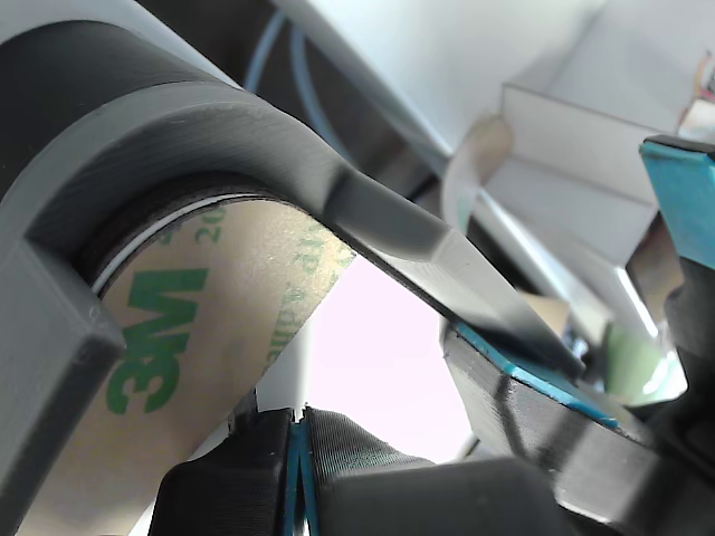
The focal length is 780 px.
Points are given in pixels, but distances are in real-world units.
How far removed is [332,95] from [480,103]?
2.94 inches

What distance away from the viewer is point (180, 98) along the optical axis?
3.73 inches

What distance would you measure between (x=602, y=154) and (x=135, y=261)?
232 millimetres

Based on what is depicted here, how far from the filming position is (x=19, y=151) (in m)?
0.093

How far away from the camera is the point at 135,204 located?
3.65 inches

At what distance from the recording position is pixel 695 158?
139mm

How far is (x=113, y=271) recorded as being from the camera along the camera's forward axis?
0.089 metres

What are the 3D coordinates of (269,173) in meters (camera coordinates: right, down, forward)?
(-0.014, -0.016, 0.108)

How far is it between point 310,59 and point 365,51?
2.2 cm

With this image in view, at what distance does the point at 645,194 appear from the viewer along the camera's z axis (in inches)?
11.06

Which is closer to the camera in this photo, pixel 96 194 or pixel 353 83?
pixel 96 194

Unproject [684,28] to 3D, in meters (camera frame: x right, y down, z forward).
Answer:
(0.139, -0.114, 0.294)

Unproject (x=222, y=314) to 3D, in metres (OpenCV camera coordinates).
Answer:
(-0.020, 0.004, 0.105)

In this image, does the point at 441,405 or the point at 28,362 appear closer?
the point at 28,362

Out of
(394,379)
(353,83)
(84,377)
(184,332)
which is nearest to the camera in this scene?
(84,377)

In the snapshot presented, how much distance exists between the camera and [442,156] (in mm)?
297

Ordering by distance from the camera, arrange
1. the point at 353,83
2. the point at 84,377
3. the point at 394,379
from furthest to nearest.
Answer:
the point at 353,83, the point at 394,379, the point at 84,377

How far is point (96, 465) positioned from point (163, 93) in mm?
53

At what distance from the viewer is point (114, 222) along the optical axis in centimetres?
9.1

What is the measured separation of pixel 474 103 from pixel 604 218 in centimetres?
6.8

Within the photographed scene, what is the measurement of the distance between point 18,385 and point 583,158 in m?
0.256

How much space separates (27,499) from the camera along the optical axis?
0.075 m

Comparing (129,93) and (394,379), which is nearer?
(129,93)
